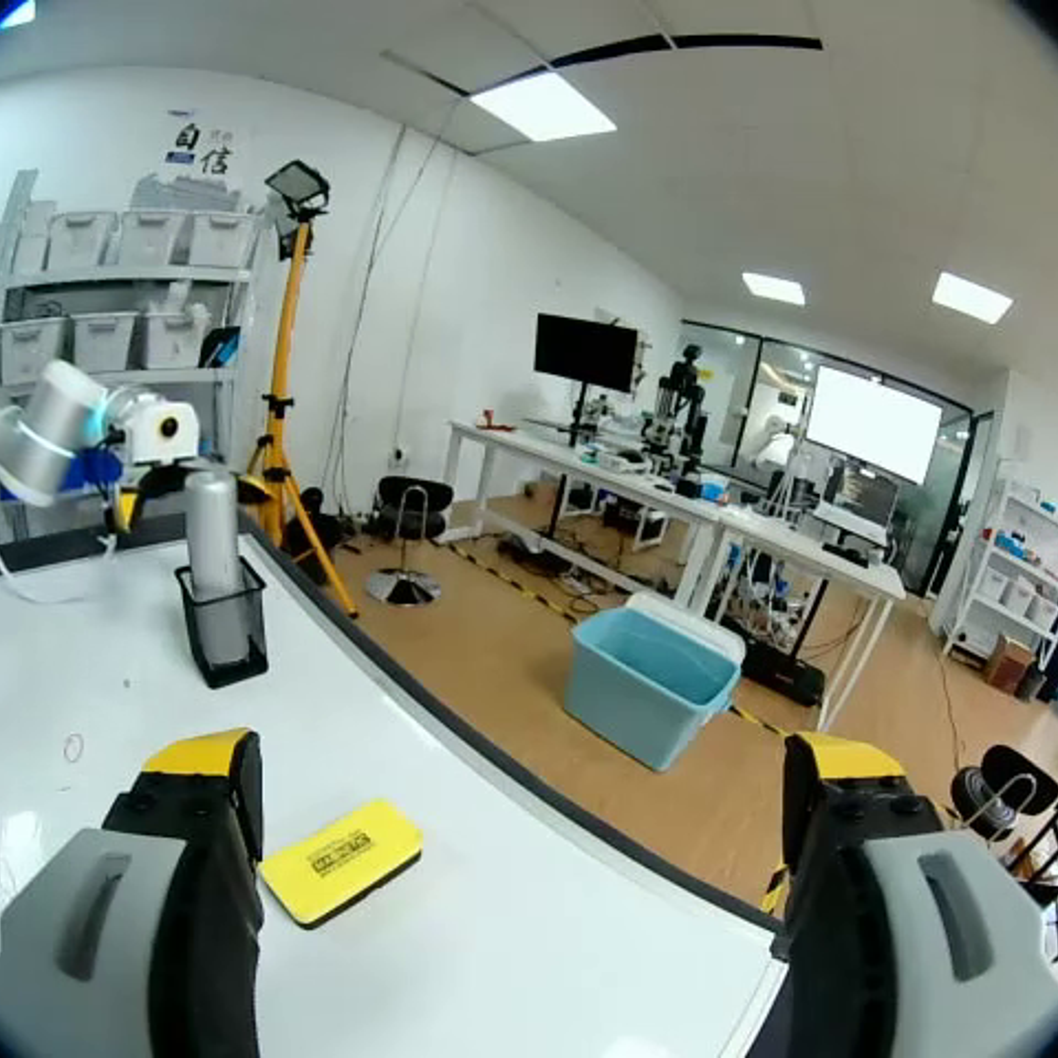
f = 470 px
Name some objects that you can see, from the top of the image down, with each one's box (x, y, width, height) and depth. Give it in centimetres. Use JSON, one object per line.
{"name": "white storage bin", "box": [190, 212, 63, 55], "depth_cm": 125.9}
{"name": "black monitor", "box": [533, 313, 104, 79], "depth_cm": 231.4}
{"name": "white storage bin", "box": [141, 313, 68, 55], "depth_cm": 132.7}
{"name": "white projection screen", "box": [807, 366, 134, 117], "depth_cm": 156.7}
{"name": "white long table", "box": [443, 421, 276, 194], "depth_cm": 166.2}
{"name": "black mesh pen holder", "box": [176, 558, 93, 132], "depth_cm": 35.4}
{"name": "light blue plastic bin", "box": [564, 608, 177, 163], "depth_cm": 132.4}
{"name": "yellow whiteboard eraser", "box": [260, 800, 161, 128], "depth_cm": 20.5}

